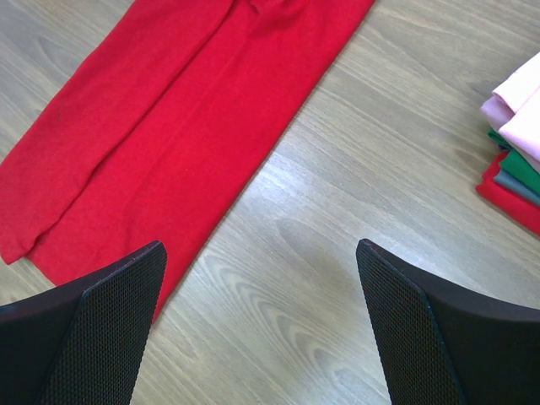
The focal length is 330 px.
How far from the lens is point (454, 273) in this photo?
0.27 m

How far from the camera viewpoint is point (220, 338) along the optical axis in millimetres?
297

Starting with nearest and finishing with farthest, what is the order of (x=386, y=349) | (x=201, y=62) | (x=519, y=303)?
(x=386, y=349)
(x=519, y=303)
(x=201, y=62)

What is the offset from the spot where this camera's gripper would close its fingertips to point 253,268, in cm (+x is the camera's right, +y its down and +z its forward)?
(-1.1, 3.9, 15.3)

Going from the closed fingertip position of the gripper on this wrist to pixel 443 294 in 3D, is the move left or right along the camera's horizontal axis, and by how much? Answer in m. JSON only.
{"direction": "right", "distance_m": 0.050}

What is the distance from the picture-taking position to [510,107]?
21.3cm

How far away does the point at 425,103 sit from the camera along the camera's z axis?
297mm

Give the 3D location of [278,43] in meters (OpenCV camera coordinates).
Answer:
(0.007, -0.161, 0.330)

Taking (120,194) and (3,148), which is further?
(3,148)

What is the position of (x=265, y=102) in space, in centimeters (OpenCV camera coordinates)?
(-0.7, -9.9, 32.3)

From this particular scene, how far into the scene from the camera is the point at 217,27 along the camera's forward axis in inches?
13.71

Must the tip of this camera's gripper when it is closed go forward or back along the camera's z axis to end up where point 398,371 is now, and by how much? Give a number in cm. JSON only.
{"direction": "back", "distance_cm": 4.7}

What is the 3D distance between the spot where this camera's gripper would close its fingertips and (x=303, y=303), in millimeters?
158

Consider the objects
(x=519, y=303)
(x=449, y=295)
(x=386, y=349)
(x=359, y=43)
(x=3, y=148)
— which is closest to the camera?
(x=449, y=295)

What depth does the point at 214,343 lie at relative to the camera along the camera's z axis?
0.975 feet

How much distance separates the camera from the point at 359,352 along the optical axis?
0.27 metres

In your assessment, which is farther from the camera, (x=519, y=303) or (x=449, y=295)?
(x=519, y=303)

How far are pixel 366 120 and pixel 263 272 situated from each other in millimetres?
168

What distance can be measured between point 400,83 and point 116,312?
29.9cm

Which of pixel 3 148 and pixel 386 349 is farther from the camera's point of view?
pixel 3 148

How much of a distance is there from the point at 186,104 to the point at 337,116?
156 millimetres

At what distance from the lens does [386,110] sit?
303 mm

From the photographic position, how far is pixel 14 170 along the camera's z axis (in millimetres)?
362

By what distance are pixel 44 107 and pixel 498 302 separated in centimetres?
46.1

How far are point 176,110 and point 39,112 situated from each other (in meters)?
0.18

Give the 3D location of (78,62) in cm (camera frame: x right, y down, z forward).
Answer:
(-22.7, -16.5, 38.2)

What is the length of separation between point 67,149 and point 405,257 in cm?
35.9
